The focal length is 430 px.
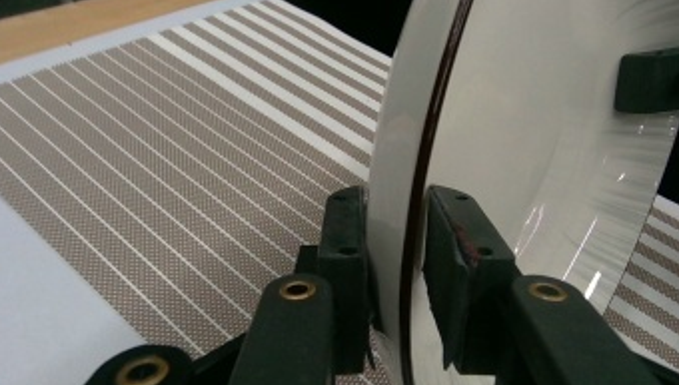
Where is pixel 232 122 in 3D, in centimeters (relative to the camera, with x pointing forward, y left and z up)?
(29.2, 7.1, 4.7)

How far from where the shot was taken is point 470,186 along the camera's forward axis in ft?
0.52

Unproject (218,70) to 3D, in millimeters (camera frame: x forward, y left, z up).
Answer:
(328, 90, 91)

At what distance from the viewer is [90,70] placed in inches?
12.11

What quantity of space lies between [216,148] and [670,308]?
28.5cm

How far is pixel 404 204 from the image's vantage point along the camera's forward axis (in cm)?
7.7

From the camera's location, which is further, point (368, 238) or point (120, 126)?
point (120, 126)

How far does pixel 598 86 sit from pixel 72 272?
24.8cm

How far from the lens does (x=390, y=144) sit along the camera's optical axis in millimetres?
78

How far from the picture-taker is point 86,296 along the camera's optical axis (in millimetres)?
199

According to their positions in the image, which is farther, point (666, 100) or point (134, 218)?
point (134, 218)

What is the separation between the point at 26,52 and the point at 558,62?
14.17 inches

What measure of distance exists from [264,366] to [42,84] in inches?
12.36

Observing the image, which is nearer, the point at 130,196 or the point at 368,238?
the point at 368,238

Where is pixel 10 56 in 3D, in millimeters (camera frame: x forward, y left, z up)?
(321, 239, 99)

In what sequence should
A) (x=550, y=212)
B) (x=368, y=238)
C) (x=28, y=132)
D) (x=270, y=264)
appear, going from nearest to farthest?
1. (x=368, y=238)
2. (x=550, y=212)
3. (x=270, y=264)
4. (x=28, y=132)

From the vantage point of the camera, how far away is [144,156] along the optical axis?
260mm

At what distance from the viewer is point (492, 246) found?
0.07 meters

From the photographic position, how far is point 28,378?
17.3 cm

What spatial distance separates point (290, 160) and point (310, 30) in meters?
0.17

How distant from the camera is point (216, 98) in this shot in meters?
0.31

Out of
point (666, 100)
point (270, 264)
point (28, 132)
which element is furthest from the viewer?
point (28, 132)
